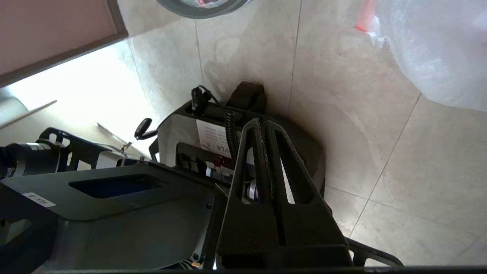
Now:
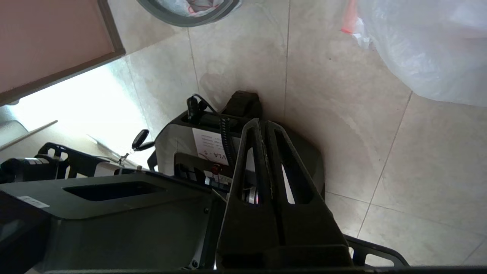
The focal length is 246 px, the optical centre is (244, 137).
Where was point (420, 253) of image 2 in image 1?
[412, 248]
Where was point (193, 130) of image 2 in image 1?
[197, 121]
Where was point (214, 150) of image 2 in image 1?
[218, 143]
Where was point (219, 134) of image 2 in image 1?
[223, 128]
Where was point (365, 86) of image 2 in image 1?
[373, 85]
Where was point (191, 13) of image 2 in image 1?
[201, 4]
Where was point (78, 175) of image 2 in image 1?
[80, 162]
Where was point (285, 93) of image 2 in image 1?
[291, 86]
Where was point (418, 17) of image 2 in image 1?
[439, 21]
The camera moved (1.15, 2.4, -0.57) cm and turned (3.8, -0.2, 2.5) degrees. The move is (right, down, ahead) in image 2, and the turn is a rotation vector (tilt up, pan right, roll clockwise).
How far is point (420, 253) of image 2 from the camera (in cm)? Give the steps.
In image 1: (412, 248)
Lens distortion: small
With the camera's turn undone = (412, 248) rotated by (-3.8, 0.2, -2.5) degrees = (424, 261)
Shift in y = 261 - 253 = 8 px, too small to triangulate
Depth by eye ≈ 80.4 cm
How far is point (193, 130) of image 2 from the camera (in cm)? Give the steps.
In image 1: (197, 121)
Lens distortion: small
With the camera's turn undone = (197, 121) rotated by (-3.8, 0.2, -2.5) degrees = (198, 139)
Shift in y = 139 - 130 = 9 px, too small to triangulate
Depth by eye ≈ 58.3 cm
